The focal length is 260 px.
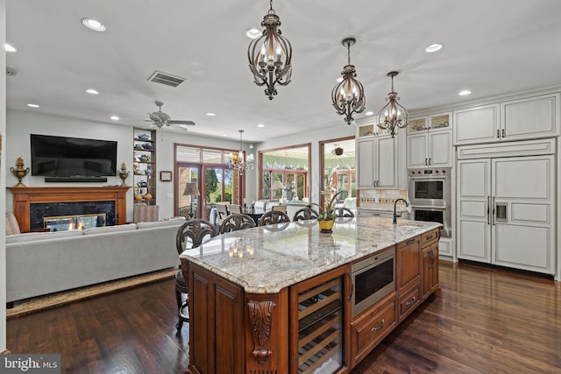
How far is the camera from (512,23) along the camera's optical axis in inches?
90.0

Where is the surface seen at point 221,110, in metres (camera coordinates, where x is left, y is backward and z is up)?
(1.14, -5.07, 1.47)

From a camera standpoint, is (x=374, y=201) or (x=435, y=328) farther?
(x=374, y=201)

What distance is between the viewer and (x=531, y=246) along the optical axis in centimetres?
395

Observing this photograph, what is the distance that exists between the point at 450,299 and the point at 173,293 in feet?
11.0

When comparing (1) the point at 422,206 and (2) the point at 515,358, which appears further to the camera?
(1) the point at 422,206

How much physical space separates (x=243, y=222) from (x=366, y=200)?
3567mm

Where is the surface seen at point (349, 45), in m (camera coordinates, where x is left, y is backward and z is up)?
(-0.69, -2.62, 1.42)

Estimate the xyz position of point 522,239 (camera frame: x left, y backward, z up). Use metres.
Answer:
(-3.72, -4.02, -0.81)

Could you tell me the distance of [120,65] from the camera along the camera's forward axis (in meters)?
3.11

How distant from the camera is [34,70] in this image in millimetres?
3252

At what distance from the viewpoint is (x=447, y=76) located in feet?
11.3

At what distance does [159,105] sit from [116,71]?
1.34 metres

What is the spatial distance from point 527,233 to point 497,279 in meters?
0.91

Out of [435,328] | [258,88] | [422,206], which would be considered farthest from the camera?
[422,206]

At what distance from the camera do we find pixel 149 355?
2.10 meters

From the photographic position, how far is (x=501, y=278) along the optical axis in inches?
152

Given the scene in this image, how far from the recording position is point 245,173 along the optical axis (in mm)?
8820

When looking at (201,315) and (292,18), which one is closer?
(201,315)

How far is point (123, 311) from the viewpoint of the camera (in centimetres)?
283

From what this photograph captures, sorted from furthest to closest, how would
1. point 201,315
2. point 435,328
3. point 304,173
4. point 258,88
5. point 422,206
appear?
point 304,173 → point 422,206 → point 258,88 → point 435,328 → point 201,315

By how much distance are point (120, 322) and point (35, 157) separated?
15.5 feet

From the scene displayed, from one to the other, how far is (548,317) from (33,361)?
4.59 m
